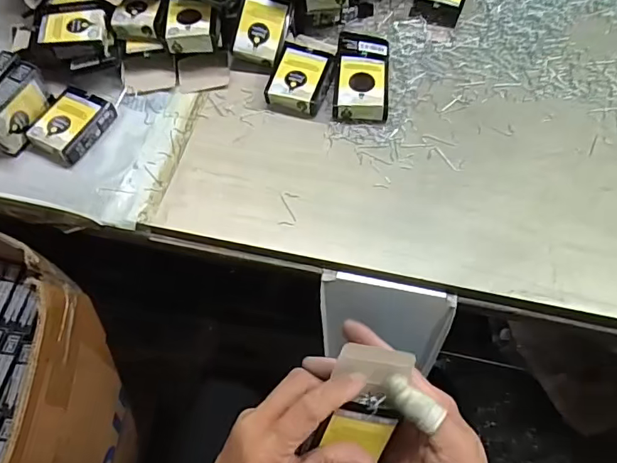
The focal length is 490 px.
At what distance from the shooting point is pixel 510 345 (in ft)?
2.968

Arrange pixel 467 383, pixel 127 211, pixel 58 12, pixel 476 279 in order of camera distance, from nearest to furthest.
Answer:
pixel 476 279, pixel 127 211, pixel 58 12, pixel 467 383

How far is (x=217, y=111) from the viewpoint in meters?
0.520

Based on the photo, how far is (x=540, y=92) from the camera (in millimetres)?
521

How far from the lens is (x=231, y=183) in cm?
47.3

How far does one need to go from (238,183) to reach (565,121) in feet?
1.092

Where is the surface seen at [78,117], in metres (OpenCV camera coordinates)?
(-0.228, -0.112, 0.488)

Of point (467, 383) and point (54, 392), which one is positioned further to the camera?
point (467, 383)

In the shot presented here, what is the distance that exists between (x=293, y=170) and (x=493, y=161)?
0.193m

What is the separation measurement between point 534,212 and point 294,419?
296mm

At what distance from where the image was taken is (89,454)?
0.552 meters

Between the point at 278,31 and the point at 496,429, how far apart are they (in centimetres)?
84.1

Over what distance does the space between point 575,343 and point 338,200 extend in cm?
57.5

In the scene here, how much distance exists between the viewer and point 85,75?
0.525 meters

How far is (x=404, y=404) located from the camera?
30.6 centimetres

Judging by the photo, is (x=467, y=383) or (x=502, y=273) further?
(x=467, y=383)

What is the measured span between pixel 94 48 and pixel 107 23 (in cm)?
3.5

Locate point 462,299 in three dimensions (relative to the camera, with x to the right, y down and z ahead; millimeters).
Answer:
(134, 59, 425)

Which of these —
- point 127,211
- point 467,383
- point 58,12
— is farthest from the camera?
point 467,383

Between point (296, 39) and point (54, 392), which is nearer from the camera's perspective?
point (54, 392)

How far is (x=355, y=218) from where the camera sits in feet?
1.489

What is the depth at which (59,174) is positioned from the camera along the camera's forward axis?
480 millimetres

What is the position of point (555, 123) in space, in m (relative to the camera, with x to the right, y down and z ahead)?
(0.248, -0.108, 0.502)
